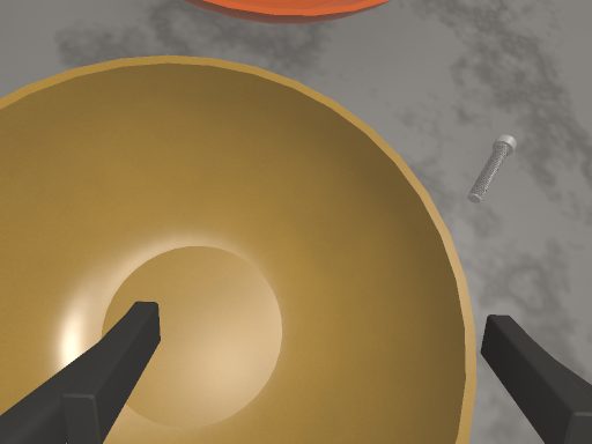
the bowl near (x=232, y=258) z-depth = 158 mm
the spot at (x=377, y=310) depth value = 140 mm
distance the bowl near (x=232, y=258) to the bolt near (x=491, y=167) = 121 mm
distance camera to the bolt near (x=491, y=167) = 186 mm
the spot at (x=14, y=226) depth value = 130 mm
estimated depth of the spot at (x=205, y=302) = 151 mm
